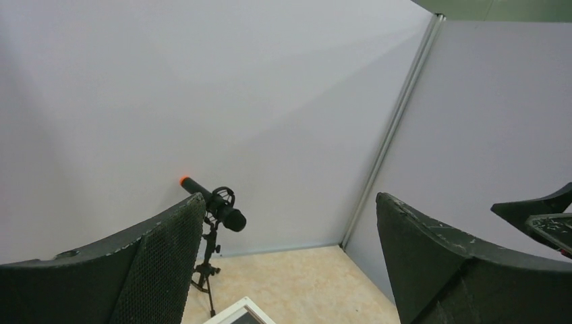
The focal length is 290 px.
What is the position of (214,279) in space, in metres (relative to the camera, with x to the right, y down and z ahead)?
(-0.225, 0.346, 0.859)

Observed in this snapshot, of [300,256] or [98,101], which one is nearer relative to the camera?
[98,101]

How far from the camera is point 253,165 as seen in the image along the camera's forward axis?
897 mm

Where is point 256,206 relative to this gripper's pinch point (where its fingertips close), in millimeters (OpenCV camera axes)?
(-113, 129, 818)

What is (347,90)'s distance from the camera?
94.8 cm

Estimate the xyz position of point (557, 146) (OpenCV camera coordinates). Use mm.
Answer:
(652, -39, 704)

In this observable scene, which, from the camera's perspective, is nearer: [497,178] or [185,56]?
[185,56]

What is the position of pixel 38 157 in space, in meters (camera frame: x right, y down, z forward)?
(-0.545, -0.009, 0.621)

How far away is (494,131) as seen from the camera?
0.82 meters

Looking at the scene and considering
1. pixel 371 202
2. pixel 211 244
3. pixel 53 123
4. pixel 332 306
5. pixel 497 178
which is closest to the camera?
pixel 53 123

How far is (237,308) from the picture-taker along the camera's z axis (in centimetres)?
78.3

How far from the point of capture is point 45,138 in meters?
0.61

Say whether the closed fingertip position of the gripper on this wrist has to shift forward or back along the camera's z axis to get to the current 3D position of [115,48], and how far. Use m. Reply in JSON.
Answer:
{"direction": "forward", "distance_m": 0.456}

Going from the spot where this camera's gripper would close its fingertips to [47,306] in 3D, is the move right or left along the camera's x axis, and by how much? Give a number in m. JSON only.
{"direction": "left", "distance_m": 0.045}

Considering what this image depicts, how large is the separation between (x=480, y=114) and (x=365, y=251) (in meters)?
0.66

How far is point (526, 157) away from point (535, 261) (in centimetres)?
88.9

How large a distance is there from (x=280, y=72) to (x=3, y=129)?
0.62 meters

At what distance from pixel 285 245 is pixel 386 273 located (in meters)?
0.39

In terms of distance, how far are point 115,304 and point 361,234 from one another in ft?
4.01

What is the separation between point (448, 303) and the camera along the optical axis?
0.267 ft

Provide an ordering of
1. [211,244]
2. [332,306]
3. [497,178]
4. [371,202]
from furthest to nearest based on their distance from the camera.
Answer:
[371,202]
[332,306]
[497,178]
[211,244]

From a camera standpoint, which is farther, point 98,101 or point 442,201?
point 442,201

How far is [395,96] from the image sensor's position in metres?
1.07

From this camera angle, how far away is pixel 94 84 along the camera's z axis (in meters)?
0.62

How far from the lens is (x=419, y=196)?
100.4 cm

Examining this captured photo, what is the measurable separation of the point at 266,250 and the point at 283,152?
14.95 inches

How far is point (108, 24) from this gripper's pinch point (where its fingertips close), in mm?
641
